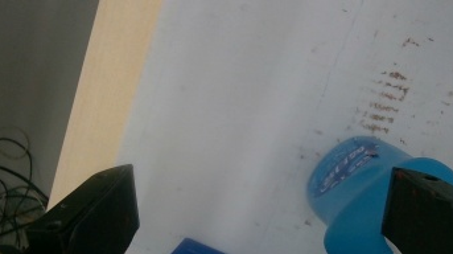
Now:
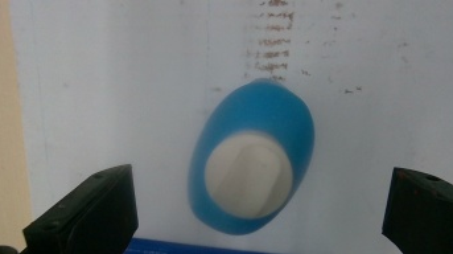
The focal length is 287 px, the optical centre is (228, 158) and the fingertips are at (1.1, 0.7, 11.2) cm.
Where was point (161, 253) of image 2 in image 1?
out of view
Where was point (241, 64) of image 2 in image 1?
[347, 117]
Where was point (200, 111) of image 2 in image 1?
[296, 147]
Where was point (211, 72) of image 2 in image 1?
[319, 116]
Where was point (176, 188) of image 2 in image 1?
[250, 207]
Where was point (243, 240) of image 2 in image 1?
out of view
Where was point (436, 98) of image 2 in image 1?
out of view
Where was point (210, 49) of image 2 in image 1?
[324, 97]
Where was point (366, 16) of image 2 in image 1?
out of view
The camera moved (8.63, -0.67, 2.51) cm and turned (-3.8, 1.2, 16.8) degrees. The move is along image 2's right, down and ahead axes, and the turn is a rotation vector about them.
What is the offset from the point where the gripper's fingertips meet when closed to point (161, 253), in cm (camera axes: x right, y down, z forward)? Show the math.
Same point in image 1: out of view, so can't triangulate
Depth ~ 30.5 cm
Right of the camera = (x - centre x) * depth / focal length = (161 - 228) * 30.5 / 287 = -7.1 cm
Down from the camera = (y - centre y) * depth / focal length = (253 - 158) * 30.5 / 287 = 10.1 cm
From the fingertips = (right, down, depth) - fingertips = (-7.1, 10.1, 30.5) - (1.1, 0.7, 11.2) = (-8.2, 9.4, 19.3) cm
Between the fingers? no
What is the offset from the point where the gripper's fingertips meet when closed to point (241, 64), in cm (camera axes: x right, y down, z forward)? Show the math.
Same point in image 1: (347, 117)
Lens distortion: small
With the camera's turn undone = (347, 117) rotated by (3.8, -1.2, -16.8) degrees = (322, 66)
Shift in x = 322 - 241 = 81 px
Pixels from centre = 322 - 228 = 94 px
Depth = (focal length * move right - pixels from centre * move ahead) / shift = (287 * 8.63 - 94 * 2.51) / 81 = (2476.81 - 235.94) / 81 = 2240.87 / 81 = 27.7 cm
Right of the camera = (x - centre x) * depth / focal length = (241 - 228) * 27.7 / 287 = 1.3 cm
Down from the camera = (y - centre y) * depth / focal length = (64 - 158) * 27.7 / 287 = -9.1 cm
From the fingertips = (right, down, depth) - fingertips = (1.3, -9.1, 27.7) - (1.1, 0.7, 11.2) = (0.2, -9.8, 16.5) cm
Between the fingers? no
